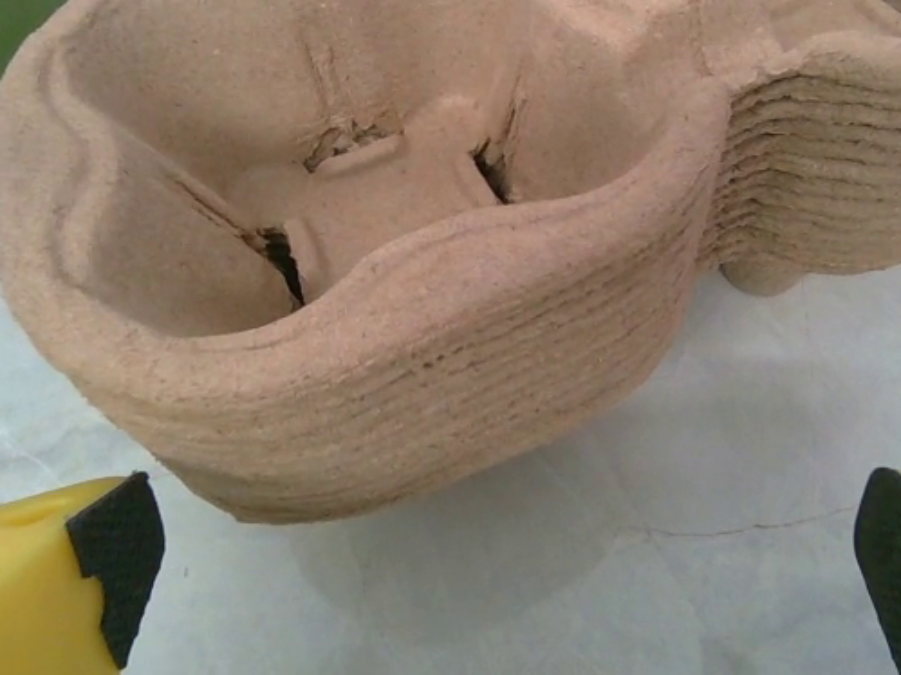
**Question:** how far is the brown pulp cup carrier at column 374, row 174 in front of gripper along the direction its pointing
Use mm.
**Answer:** 73mm

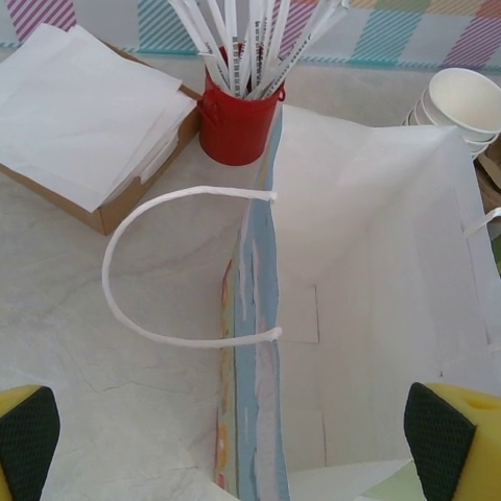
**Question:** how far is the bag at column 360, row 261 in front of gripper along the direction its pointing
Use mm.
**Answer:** 249mm

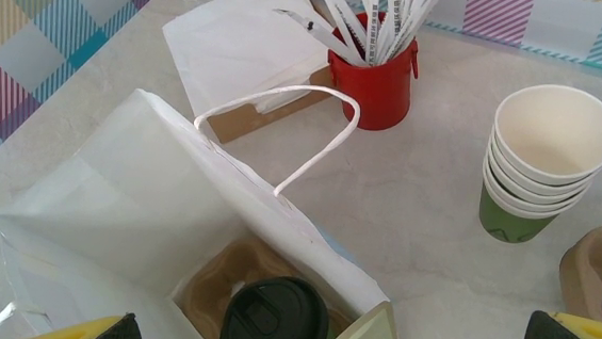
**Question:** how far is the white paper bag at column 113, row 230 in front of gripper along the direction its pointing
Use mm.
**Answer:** 197mm

